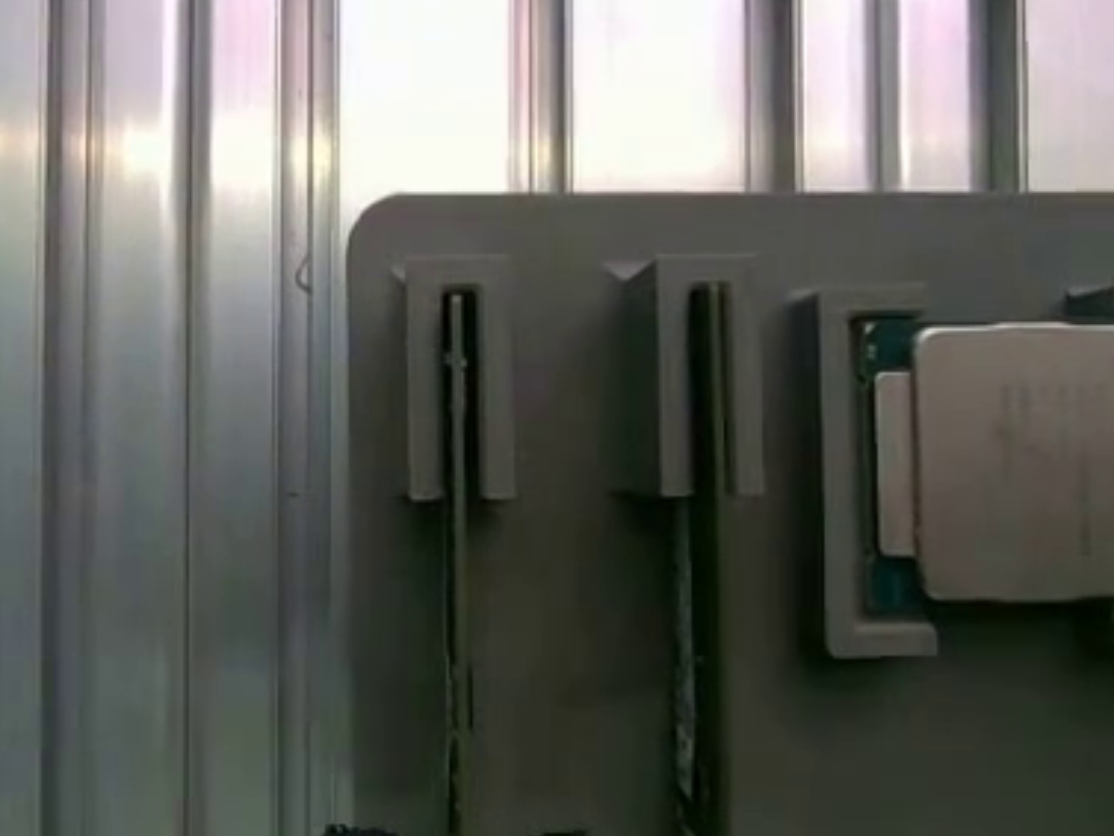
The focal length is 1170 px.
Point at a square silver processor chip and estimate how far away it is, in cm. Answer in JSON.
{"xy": [1035, 418], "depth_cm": 17.8}
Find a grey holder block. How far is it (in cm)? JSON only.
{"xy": [858, 633], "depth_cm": 18.0}
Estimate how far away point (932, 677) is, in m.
0.189
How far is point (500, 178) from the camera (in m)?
0.198
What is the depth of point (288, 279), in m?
0.199
